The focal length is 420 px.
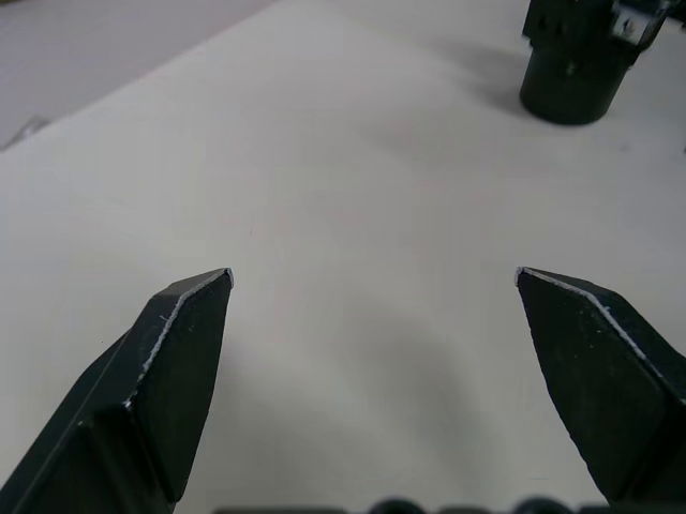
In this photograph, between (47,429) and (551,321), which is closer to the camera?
(47,429)

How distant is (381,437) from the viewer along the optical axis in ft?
0.387

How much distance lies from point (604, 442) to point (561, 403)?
0.039ft

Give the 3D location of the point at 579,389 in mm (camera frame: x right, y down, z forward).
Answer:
(43, 25, 76)

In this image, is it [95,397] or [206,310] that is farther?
[206,310]

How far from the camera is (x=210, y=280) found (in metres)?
0.088

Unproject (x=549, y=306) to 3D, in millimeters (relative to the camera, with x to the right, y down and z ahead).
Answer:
(43, 11, 87)

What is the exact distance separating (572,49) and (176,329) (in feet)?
0.691

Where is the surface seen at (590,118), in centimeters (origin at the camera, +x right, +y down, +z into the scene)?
(13.1, -7.2, 21.9)

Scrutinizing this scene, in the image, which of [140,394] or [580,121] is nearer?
[140,394]

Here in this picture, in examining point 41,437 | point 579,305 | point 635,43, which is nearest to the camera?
point 41,437

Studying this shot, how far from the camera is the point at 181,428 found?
69 mm

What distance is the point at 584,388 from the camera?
0.074m

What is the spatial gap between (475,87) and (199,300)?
0.226 m

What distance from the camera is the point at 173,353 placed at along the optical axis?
6.7 centimetres

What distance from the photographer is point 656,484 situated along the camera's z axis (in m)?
0.061

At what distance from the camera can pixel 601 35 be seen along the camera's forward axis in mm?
182

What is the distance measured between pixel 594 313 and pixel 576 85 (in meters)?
0.177

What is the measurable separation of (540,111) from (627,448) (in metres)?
0.203

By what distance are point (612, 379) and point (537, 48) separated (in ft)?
0.628

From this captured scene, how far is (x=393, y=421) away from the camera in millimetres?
121

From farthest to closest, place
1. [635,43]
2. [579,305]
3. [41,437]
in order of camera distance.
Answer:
[635,43] → [579,305] → [41,437]

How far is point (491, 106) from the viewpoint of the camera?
0.777 feet
